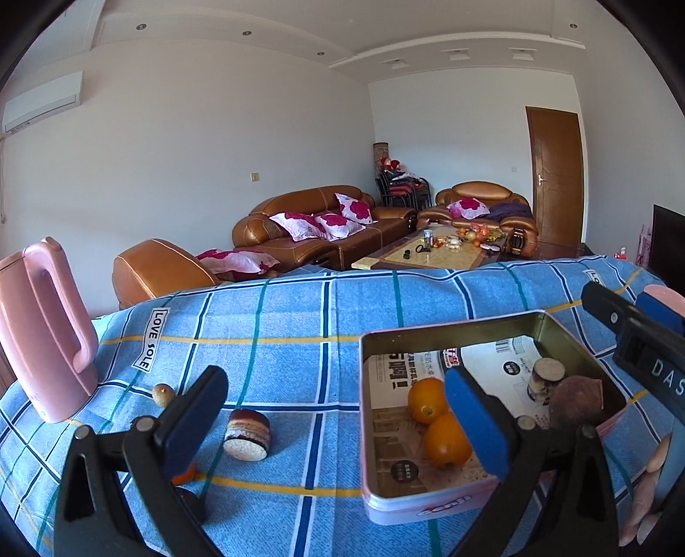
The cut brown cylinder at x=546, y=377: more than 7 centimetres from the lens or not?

Yes

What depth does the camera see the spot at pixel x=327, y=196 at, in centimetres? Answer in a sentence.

Relative to the camera, the spot at pixel x=327, y=196 sits at a depth of 291.9 centimetres.

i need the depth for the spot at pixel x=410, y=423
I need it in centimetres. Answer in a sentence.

Seen from the camera, the spot at pixel x=410, y=423 lies at a depth of 18.0 centimetres.

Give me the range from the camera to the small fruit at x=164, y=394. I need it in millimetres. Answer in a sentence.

The camera is separated from the small fruit at x=164, y=394 by 208 millimetres.

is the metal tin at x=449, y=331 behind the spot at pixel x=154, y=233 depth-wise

No

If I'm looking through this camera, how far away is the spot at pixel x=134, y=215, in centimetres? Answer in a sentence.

Relative to the camera, the spot at pixel x=134, y=215 sits at a depth of 158.6 centimetres.

